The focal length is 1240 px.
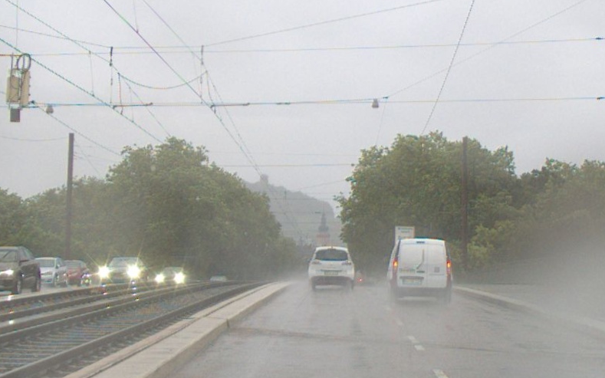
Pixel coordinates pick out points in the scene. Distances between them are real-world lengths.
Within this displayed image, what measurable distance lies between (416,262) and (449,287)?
1.13 metres

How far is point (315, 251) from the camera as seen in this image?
157ft

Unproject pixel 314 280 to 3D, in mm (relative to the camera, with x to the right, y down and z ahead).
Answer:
(474, 3324, 47346)

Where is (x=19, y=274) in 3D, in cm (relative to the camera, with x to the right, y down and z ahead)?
(-938, 270, 4162)

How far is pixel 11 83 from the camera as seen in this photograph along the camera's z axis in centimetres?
3912

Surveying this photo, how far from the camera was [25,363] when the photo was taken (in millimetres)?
15830

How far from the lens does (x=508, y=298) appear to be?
35056 millimetres

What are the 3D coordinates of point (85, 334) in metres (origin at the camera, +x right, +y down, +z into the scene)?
(-3.65, 2.34, 21.03)

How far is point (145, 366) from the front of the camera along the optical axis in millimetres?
13876

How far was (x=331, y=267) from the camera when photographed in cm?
4733

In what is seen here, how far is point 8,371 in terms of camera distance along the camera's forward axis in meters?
15.0

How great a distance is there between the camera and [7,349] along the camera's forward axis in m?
17.9

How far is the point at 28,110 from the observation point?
38913 mm
